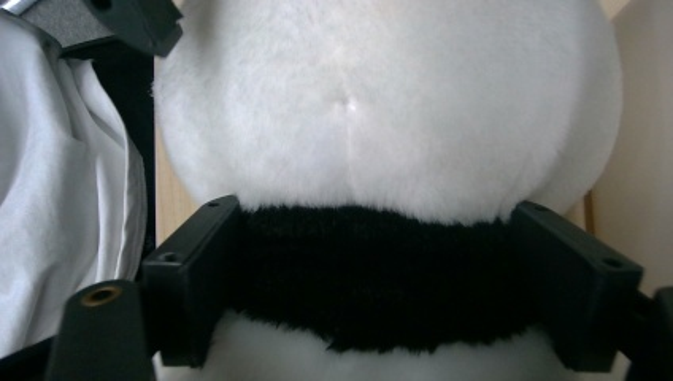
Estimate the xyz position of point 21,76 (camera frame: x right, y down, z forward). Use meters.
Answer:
(-0.229, -0.083, 0.249)

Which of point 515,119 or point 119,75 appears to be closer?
point 515,119

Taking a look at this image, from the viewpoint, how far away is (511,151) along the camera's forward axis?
3.18 inches

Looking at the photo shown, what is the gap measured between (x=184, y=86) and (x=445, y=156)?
66 mm

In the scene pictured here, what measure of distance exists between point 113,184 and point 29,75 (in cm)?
9.8

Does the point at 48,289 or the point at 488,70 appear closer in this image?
the point at 488,70

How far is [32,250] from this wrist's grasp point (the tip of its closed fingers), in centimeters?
22.9

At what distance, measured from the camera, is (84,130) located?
0.844ft

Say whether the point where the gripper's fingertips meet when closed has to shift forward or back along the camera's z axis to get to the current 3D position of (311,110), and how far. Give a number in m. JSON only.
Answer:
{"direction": "back", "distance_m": 0.033}

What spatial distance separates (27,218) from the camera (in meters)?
0.22

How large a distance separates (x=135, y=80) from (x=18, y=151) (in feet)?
0.45

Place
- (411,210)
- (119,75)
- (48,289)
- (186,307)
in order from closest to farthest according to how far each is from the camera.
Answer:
(186,307), (411,210), (48,289), (119,75)

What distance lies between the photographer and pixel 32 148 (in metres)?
0.23

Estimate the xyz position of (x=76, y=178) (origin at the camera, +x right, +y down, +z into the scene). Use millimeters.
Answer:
(-182, -8, 241)

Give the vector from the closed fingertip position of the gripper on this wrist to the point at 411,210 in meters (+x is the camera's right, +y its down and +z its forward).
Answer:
(0.008, -0.002, -0.033)

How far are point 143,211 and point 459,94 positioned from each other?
272 millimetres

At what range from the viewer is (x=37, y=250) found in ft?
0.72

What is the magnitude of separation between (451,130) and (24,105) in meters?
0.30

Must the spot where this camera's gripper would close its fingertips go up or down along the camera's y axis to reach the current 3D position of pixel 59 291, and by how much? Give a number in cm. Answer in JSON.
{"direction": "down", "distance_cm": 6.3}

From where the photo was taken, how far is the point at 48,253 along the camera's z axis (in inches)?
8.74

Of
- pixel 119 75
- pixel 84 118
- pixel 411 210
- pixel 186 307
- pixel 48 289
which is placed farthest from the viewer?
pixel 119 75

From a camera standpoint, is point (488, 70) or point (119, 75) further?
point (119, 75)

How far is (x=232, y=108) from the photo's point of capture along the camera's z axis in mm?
83

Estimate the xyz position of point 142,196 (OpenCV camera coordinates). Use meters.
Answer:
(-0.156, 0.004, 0.276)

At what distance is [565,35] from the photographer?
7.8 cm

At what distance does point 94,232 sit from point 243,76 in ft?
0.77

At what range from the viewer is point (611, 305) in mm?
56
